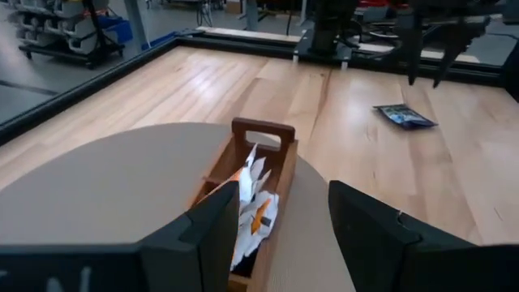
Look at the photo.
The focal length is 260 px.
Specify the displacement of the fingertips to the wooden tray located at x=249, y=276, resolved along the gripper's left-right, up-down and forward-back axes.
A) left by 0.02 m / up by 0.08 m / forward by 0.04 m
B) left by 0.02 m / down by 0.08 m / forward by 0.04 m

B

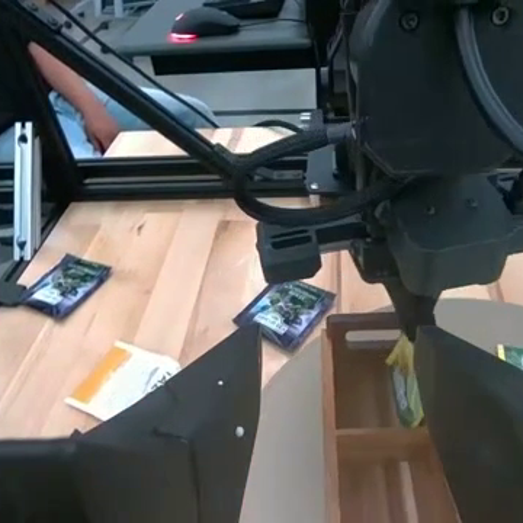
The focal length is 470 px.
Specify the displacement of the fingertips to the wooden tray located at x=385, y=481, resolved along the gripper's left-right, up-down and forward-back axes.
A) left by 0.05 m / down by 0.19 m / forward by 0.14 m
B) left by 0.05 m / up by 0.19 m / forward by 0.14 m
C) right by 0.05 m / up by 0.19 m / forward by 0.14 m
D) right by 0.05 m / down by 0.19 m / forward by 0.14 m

D

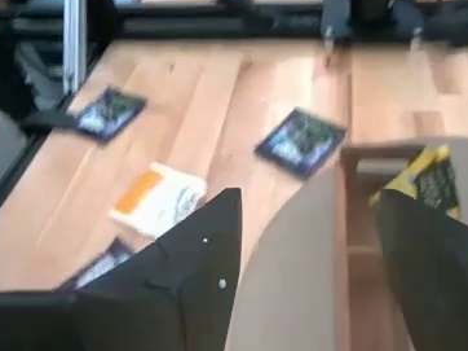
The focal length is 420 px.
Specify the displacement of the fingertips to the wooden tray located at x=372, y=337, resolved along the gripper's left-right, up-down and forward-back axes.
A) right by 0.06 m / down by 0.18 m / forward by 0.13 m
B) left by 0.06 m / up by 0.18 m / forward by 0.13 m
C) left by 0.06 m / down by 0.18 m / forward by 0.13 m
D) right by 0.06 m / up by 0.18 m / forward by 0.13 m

A

